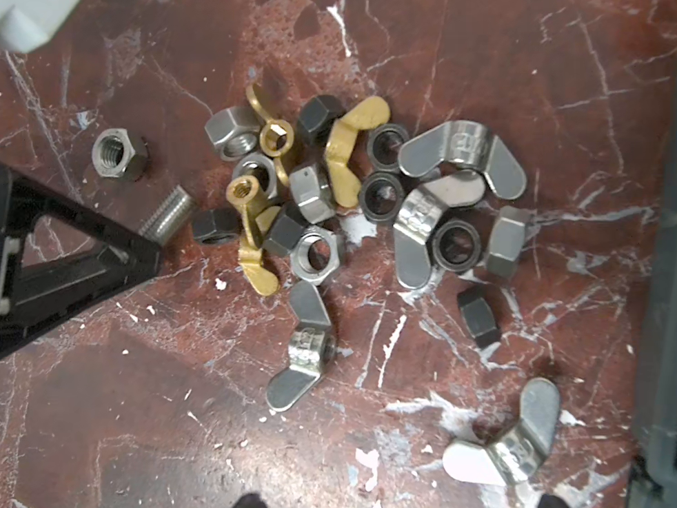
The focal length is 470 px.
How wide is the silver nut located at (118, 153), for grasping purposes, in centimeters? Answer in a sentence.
The width across the silver nut located at (118, 153) works out to 3.0 cm.
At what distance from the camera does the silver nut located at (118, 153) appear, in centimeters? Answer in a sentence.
Measured from the camera, the silver nut located at (118, 153) is 24.9 cm away.
